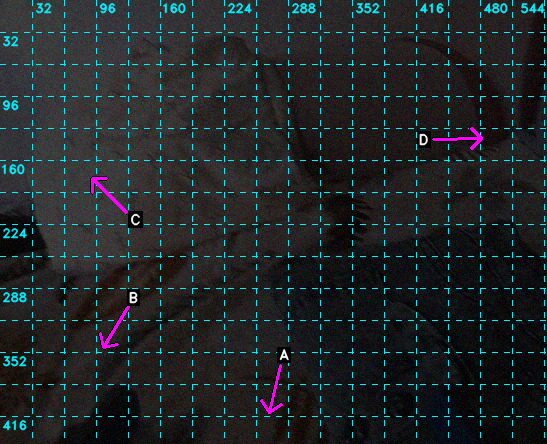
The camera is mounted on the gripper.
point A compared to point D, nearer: Point A
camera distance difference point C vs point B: 120 millimeters
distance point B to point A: 178 millimeters
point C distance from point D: 627 millimeters
